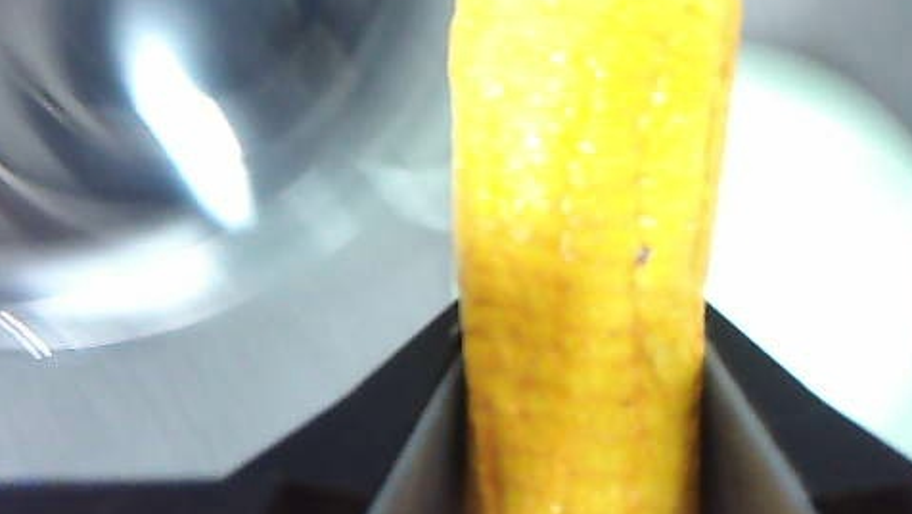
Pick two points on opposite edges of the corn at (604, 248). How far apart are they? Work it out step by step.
Actual size ≈ 2.9 cm
Edge pixels: (456, 248), (707, 248)
Size in the image = 707 - 456 = 251 px
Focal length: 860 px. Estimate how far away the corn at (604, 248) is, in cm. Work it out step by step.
Distance from the camera = focal length × actual size / size in the image = 860 × 2.9 / 251 = 9.9 cm
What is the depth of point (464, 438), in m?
0.114
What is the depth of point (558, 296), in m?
0.094
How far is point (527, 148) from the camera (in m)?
0.094
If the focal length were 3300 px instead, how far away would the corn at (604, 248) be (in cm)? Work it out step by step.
Distance from the camera = focal length × actual size / size in the image = 3300 × 2.9 / 251 = 38.1 cm
